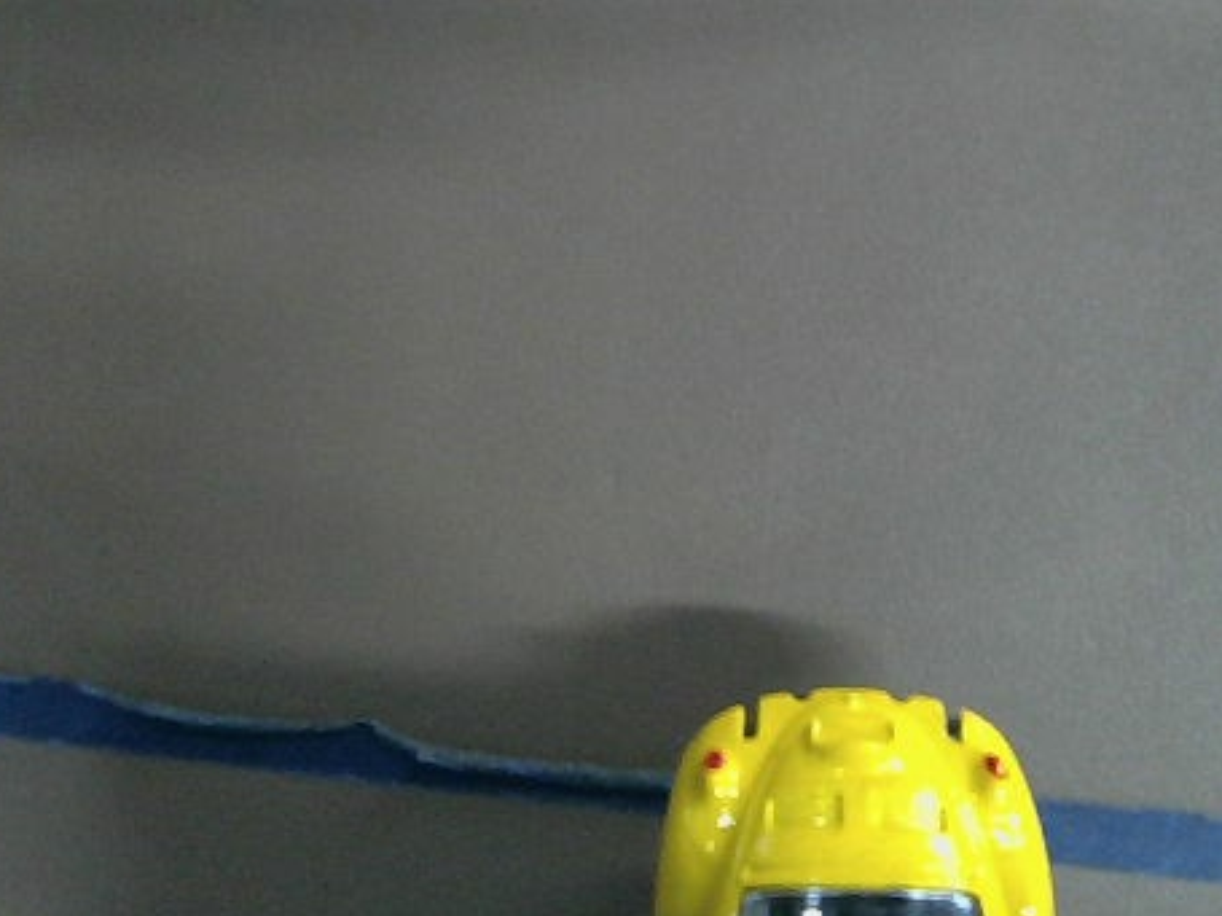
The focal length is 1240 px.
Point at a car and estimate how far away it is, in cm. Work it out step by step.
Pixel: (852, 903)
Endpoints: (659, 879), (1051, 879)
Span in pixels = 1051 - 659 = 392 px
Actual span ≈ 4.4 cm
Distance from the camera = focal length · actual span / span in pixels = 1240 · 4.4 / 392 = 13.9 cm
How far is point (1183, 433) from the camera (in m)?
0.18
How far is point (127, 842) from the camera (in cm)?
18.5
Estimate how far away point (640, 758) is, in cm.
18.2
